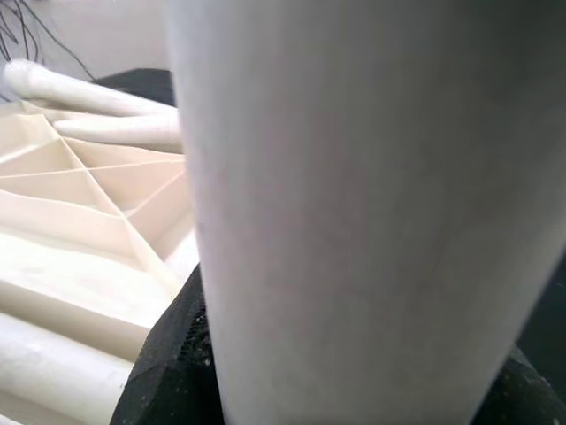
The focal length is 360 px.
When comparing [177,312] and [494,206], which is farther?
[177,312]

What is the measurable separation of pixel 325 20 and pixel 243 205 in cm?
2.3

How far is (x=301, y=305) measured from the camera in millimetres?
49

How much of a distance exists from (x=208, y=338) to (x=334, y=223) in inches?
1.30

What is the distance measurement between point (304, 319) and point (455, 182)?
1.03 inches

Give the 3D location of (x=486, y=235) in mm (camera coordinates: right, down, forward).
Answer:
(25, 3, 44)

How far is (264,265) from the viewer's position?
48mm

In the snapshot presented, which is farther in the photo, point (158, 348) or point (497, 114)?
point (158, 348)

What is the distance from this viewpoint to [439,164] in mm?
39

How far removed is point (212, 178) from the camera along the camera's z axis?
4.6cm

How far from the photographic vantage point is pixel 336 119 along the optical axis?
37 millimetres

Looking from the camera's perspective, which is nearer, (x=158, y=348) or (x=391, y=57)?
(x=391, y=57)

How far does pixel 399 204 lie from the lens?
0.04 meters

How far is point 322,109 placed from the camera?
0.04 m

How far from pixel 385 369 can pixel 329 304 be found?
0.02 m

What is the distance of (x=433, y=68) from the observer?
35 mm

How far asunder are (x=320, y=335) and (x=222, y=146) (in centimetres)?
2.9

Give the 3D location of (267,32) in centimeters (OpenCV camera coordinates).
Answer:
(-0.1, -1.7, 3.5)

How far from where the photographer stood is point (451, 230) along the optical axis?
0.04m

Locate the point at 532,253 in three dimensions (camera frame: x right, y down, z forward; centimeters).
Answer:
(3.4, 0.6, 4.8)

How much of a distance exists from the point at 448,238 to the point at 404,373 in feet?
0.08
